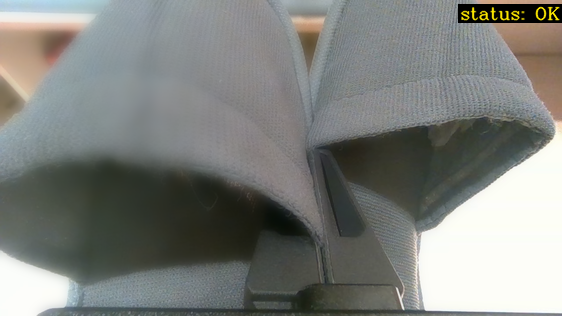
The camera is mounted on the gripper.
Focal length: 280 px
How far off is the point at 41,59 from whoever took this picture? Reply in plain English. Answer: The distance from the camera to the point at 41,59 is 0.640m.
